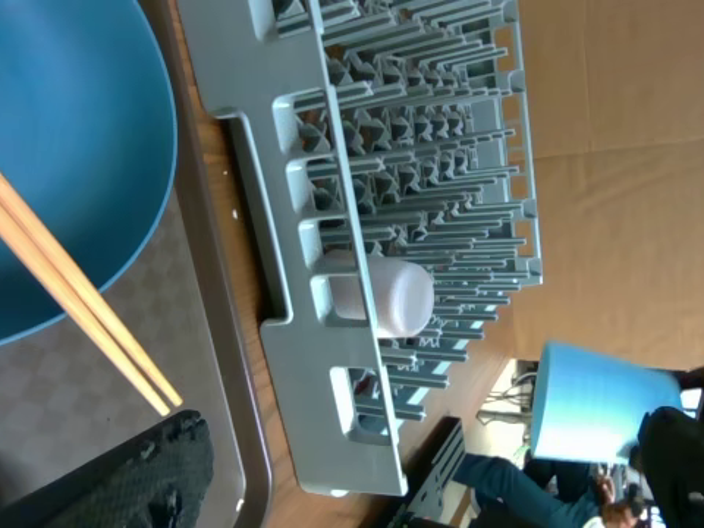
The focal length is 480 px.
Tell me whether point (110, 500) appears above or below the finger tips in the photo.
Below
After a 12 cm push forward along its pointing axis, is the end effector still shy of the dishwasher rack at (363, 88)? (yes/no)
Yes
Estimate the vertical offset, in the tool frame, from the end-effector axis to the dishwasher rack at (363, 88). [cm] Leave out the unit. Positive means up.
3.6
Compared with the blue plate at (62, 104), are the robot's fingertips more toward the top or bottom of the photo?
Bottom
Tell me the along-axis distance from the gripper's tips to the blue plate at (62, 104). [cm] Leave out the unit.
17.5
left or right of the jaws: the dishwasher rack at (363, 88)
left
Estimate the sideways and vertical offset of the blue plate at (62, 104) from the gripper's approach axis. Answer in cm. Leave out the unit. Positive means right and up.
[-17.9, 4.0]
